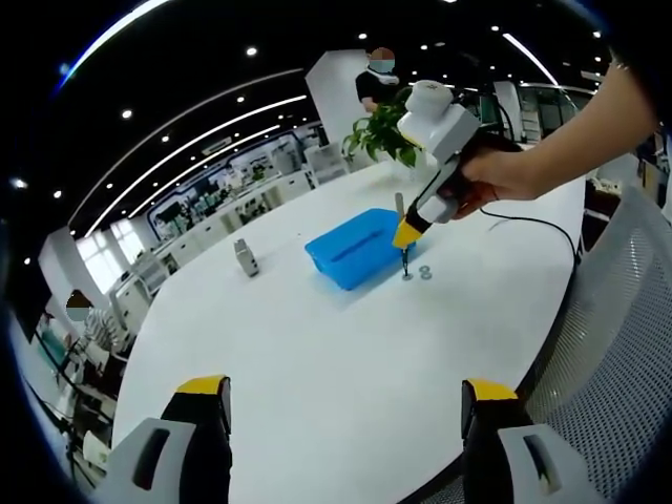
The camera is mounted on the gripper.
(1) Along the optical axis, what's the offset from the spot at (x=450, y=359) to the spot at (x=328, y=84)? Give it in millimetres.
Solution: 2260mm
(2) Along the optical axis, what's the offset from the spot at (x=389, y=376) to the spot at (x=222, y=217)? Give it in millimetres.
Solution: 2176mm
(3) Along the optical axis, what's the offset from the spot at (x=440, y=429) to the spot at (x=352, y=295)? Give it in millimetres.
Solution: 182mm
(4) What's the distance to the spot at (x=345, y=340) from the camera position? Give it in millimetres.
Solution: 255mm
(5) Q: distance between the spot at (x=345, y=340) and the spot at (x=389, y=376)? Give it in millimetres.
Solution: 73mm
